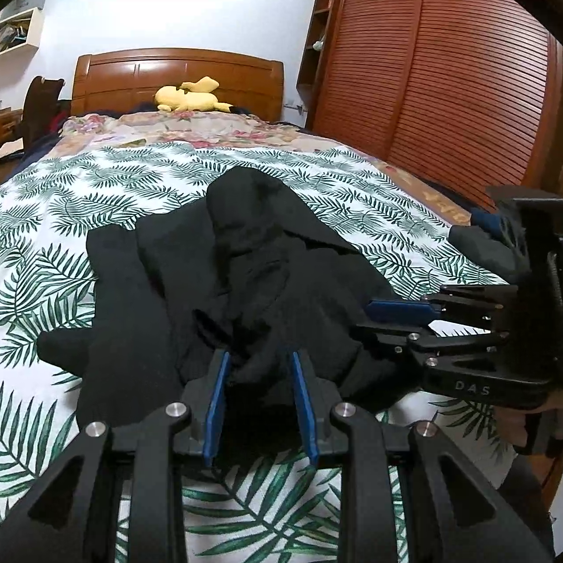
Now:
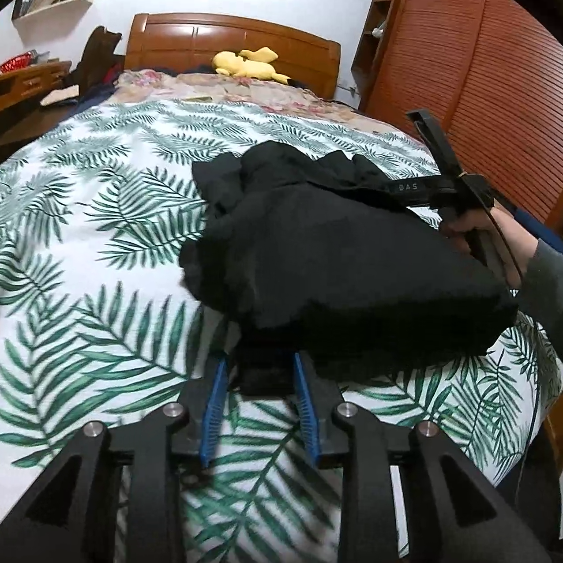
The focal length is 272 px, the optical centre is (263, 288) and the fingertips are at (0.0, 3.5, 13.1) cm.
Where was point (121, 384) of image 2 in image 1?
out of view
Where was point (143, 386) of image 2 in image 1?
[9, 479]
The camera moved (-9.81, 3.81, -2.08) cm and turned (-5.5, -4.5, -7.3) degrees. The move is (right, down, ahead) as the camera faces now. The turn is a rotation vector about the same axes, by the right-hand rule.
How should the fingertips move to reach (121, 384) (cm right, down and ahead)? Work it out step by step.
In image 1: out of view, so can't triangulate
Depth by eye ≈ 11.3 cm
Right of the camera ≈ -6.8 cm
Down from the camera ≈ 4.6 cm
Offset = (right, down, depth) − fingertips = (-6.8, 4.6, 11.3) − (0.0, 3.5, 13.1) = (-6.8, 1.1, -1.8) cm
If I closed now, would that point be between the fingertips? no
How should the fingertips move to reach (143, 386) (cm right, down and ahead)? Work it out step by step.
In image 1: (9, 479)
Lens distortion: too large to triangulate
Depth by eye ≈ 11.5 cm
Right of the camera ≈ -5.7 cm
Down from the camera ≈ 4.7 cm
Offset = (right, down, depth) − fingertips = (-5.7, 4.7, 11.5) − (0.0, 3.5, 13.1) = (-5.7, 1.2, -1.6) cm
If I closed now, would that point be between the fingertips? no
